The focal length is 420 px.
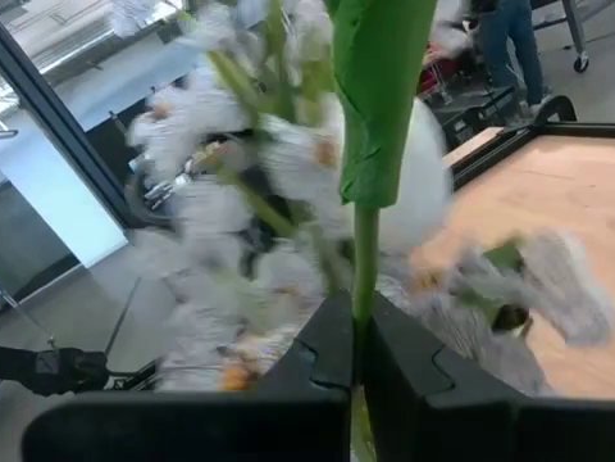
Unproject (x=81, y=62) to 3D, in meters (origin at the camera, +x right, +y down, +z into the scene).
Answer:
(-2.259, -1.684, 4.191)

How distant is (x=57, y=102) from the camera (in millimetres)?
611

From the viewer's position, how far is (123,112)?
14.465 feet

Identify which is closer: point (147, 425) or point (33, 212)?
point (147, 425)

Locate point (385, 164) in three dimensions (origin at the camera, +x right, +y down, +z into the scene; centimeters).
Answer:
(1.5, -1.2, 7.8)

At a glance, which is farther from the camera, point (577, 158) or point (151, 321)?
point (151, 321)

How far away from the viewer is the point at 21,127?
4506 millimetres

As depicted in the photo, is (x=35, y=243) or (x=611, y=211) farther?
(x=35, y=243)

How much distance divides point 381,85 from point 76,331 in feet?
14.30

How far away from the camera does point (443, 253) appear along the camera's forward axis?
638 mm

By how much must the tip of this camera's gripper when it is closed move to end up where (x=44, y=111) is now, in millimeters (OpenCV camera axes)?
(-393, -192, 496)

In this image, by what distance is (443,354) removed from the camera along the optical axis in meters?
0.07

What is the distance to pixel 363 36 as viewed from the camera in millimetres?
69

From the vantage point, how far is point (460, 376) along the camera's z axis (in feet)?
0.20

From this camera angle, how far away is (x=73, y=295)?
14.981 feet

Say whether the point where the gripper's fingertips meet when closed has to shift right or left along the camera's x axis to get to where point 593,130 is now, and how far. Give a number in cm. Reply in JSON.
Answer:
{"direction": "right", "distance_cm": 47.6}

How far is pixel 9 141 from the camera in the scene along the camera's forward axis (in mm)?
4468

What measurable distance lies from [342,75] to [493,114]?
237.8 cm

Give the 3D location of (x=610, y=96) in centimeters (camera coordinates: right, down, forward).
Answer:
(200.1, -88.4, 265.3)

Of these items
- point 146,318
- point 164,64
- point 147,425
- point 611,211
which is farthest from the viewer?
point 164,64

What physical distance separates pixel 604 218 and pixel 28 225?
5.31 meters

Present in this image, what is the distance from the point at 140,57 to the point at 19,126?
58.95 inches

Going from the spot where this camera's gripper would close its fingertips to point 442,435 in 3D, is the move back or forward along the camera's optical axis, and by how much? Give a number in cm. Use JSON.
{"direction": "back", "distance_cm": 5.6}

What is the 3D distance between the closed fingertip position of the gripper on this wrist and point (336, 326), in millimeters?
29

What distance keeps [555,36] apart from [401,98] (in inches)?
174.47

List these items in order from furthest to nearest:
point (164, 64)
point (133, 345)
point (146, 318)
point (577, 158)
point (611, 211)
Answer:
point (164, 64) → point (146, 318) → point (133, 345) → point (577, 158) → point (611, 211)
